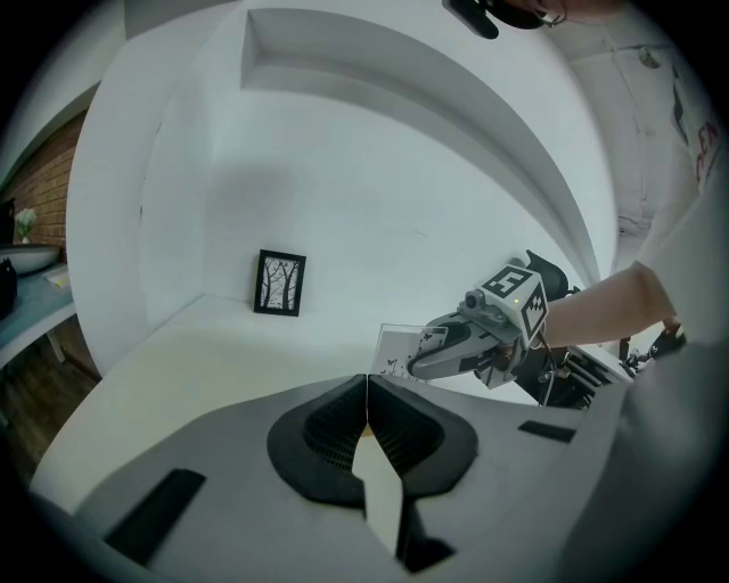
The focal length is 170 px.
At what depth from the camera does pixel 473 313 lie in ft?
0.678

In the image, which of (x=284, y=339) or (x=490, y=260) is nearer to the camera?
(x=284, y=339)

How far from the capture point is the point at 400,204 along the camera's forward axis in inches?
16.87

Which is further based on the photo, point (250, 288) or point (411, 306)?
point (411, 306)

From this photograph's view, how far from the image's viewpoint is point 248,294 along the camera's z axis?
396 millimetres

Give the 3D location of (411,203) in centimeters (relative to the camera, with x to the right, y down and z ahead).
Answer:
(12.7, -24.1, 43.4)

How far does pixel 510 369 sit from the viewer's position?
0.565ft

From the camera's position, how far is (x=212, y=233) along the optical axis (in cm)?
32.8

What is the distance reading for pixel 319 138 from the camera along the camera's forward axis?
327mm

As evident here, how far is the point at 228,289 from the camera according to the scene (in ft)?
1.243

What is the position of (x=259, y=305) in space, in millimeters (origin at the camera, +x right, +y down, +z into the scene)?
(-255, 36, 376)

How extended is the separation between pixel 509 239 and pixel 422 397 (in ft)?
2.602

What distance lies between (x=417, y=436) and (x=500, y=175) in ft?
2.628

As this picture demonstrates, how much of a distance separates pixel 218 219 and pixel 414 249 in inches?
20.53

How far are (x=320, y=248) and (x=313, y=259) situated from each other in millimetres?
31

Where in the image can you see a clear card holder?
(401, 346)

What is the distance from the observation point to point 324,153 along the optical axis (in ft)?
1.123

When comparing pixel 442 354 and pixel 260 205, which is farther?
pixel 260 205
